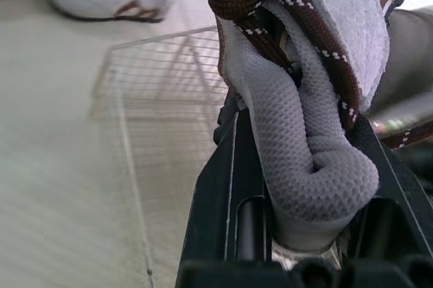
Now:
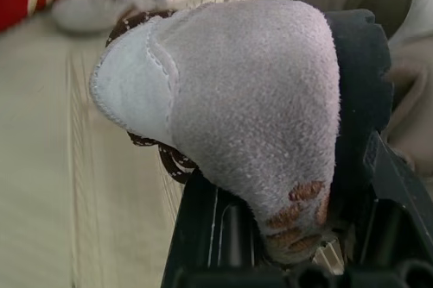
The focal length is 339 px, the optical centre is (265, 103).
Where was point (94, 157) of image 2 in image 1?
[92, 147]
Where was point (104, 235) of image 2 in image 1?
[104, 226]
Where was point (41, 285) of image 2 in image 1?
[44, 272]
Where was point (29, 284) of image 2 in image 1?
[32, 271]
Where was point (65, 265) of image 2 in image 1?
[67, 253]
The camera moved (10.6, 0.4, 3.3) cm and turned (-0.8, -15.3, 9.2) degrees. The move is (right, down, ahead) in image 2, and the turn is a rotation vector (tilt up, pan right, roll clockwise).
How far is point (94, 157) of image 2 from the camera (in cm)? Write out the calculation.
Same point in image 1: (92, 147)
Lens distortion: small
Corrected for the turn = (92, 147) rotated by (0.8, 15.3, -9.2) degrees = (202, 156)
Parallax in x = 202 − 94 = 108 px
Pixels from centre = 202 − 265 = -63 px
Depth = (focal length × move right − pixels from centre × move ahead) / parallax = (339 × 10.6 − (-63) × 3.3) / 108 = (3593.4 − (-207.9)) / 108 = 3801.3 / 108 = 35.2 cm
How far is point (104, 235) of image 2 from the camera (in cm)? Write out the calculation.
Same point in image 1: (104, 226)
Lens distortion: small
Corrected for the turn = (104, 226) rotated by (0.8, 15.3, -9.2) degrees = (224, 227)
Parallax in x = 224 − 104 = 120 px
Pixels from centre = 224 − 265 = -41 px
Depth = (focal length × move right − pixels from centre × move ahead) / parallax = (339 × 10.6 − (-41) × 3.3) / 120 = (3593.4 − (-135.3)) / 120 = 3728.7 / 120 = 31.1 cm
